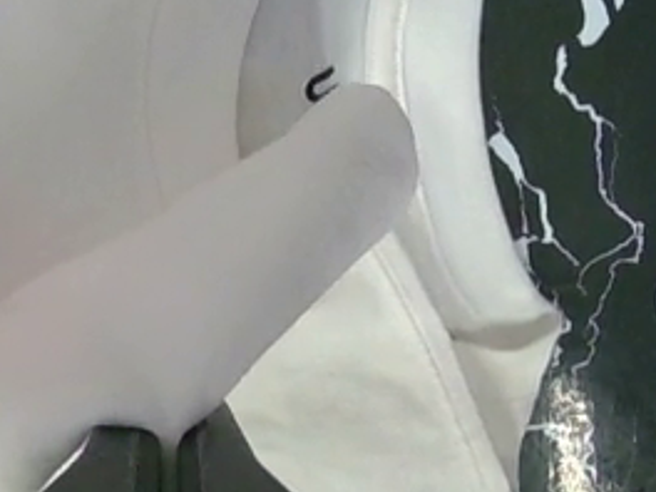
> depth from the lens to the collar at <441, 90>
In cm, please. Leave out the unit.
26
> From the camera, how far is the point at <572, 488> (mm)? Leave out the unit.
341
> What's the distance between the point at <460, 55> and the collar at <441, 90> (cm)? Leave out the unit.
1
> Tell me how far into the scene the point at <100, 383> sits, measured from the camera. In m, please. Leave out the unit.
0.13
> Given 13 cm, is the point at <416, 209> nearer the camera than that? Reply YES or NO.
NO.
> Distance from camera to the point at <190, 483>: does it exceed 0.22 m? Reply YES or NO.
NO.
